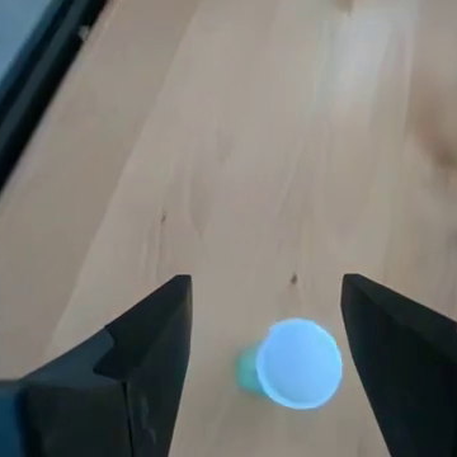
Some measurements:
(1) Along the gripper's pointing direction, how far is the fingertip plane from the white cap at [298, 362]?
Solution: 1 centimetre
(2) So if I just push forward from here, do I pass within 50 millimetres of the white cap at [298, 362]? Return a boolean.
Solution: True
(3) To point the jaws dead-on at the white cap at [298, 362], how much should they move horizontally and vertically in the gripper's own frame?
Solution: Right by 9 millimetres / down by 28 millimetres
